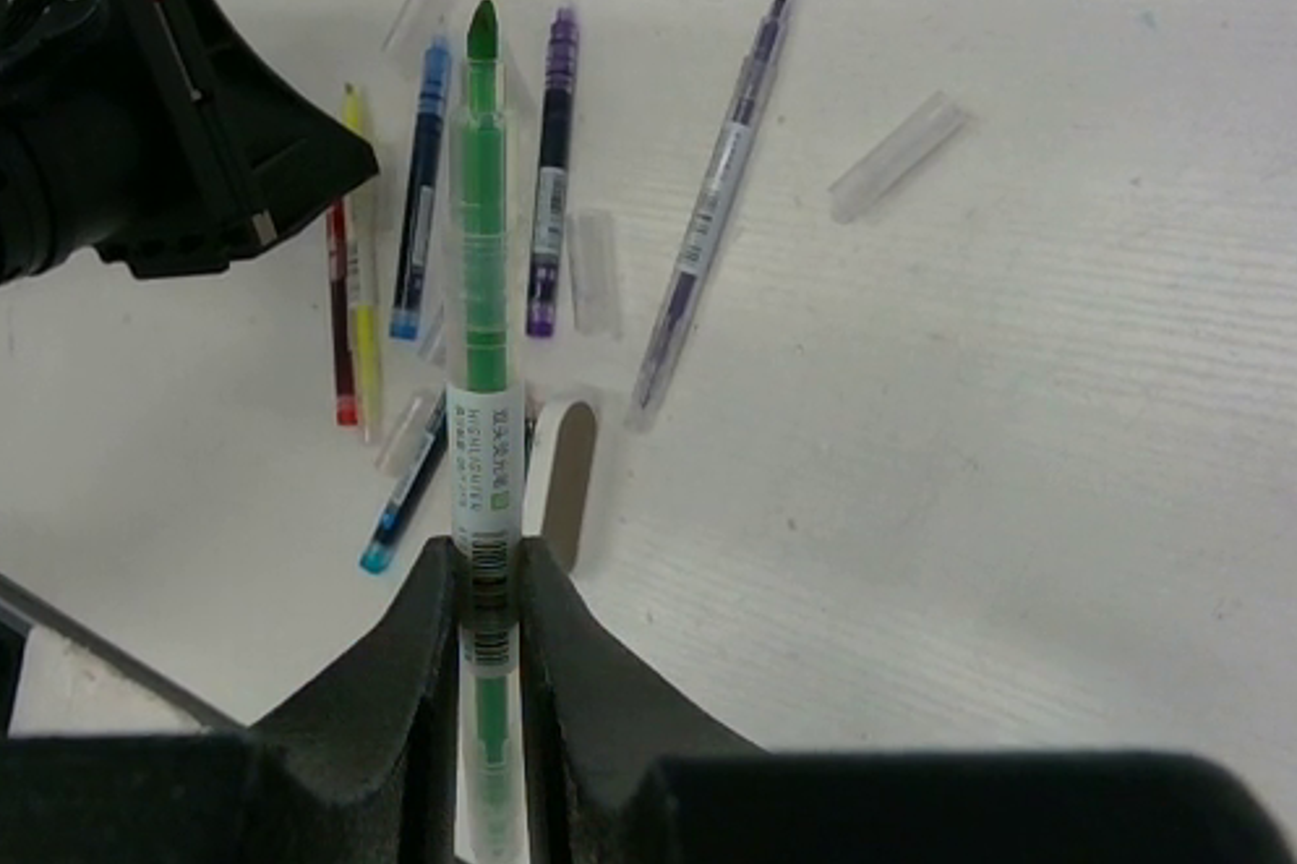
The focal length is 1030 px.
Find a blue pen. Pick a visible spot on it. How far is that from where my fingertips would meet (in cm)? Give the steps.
Where the fingertips would meet: pixel (493, 528), depth ≈ 14.9 cm
Blue pen: pixel (434, 90), depth ≈ 38.7 cm
Forward = object depth − fingertip depth = 38.7 − 14.9 = 23.8 cm
Right of the fingertips ≈ -2.5 cm
Down from the fingertips ≈ -13.7 cm
Total distance = √(forward² + right² + down²) = √(23.8² + (-2.5)² + (-13.7)²) = 27.6 cm
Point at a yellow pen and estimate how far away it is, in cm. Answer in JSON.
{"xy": [358, 277], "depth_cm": 40.0}
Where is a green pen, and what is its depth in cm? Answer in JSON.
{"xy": [486, 390], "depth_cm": 12.8}
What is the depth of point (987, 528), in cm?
27.6
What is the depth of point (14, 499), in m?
0.528
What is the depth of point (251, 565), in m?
0.428
